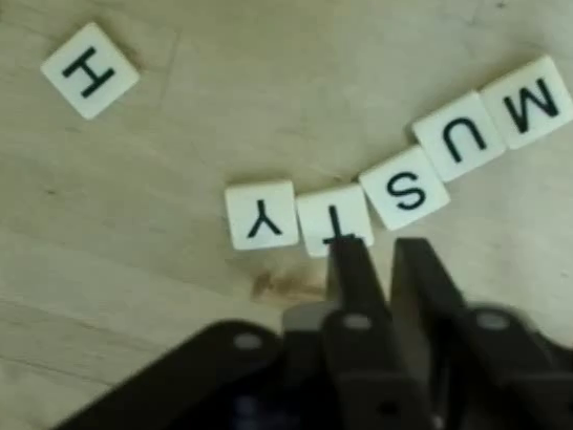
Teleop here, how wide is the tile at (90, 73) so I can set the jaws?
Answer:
1.9 centimeters.
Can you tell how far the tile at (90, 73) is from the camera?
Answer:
20.0 centimeters.
